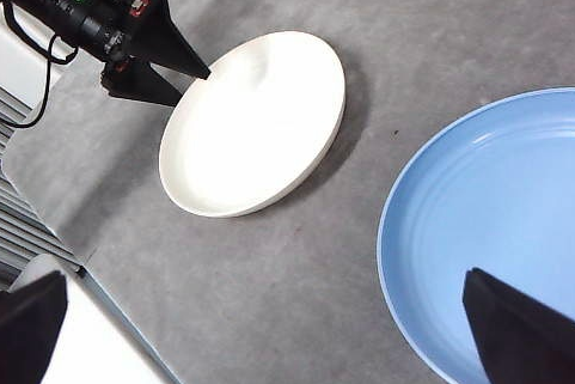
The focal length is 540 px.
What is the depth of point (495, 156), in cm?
35.7
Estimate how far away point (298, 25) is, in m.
0.555
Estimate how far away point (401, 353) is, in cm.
33.6
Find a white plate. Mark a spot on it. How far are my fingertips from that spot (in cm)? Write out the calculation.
Where the fingertips would meet: at (269, 287), depth ≈ 12.3 cm
White plate: at (251, 128), depth ≈ 50.9 cm
Ahead = object depth − fingertip depth = 50.9 − 12.3 = 38.6 cm
Right of the fingertips ≈ -1.4 cm
Down from the fingertips ≈ -5.7 cm
Distance = √(ahead² + right² + down²) = √(38.6² + (-1.4)² + (-5.7)²) = 39.0 cm
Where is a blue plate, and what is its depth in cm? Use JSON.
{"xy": [522, 192], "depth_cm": 33.9}
